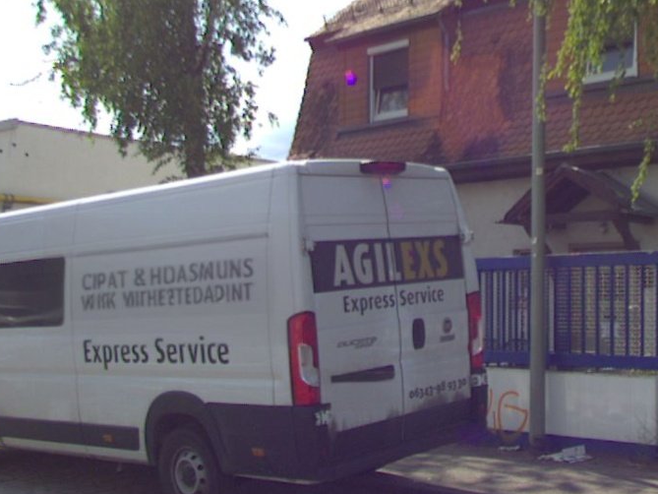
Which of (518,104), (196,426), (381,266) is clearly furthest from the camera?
(518,104)

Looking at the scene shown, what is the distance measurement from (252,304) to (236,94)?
9.26 metres

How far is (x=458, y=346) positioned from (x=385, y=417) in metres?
0.99

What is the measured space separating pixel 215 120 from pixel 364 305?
335 inches

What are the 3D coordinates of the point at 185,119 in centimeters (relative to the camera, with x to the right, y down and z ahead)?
(-203, -176, 1441)

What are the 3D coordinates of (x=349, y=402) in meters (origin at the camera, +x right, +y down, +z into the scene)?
(0.15, 1.01, 6.55)

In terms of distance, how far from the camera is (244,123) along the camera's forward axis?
51.1 feet

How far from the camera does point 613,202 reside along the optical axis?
41.5ft

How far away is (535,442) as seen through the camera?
30.6 ft

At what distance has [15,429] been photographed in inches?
352

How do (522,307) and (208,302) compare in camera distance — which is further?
(522,307)

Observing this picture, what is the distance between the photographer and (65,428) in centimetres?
829

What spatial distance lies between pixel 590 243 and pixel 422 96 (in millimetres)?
4169

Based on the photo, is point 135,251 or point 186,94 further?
point 186,94

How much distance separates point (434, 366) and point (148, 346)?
2146mm

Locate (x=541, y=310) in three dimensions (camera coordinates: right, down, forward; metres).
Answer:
(2.02, 0.58, 9.13)

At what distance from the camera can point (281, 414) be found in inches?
254

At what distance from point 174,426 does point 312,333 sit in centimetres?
176

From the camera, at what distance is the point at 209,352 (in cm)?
685

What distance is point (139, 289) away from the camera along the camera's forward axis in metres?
7.53

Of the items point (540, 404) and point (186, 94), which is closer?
point (540, 404)

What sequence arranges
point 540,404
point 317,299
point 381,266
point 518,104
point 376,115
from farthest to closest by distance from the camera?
point 376,115 → point 518,104 → point 540,404 → point 381,266 → point 317,299

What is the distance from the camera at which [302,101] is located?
63.0ft
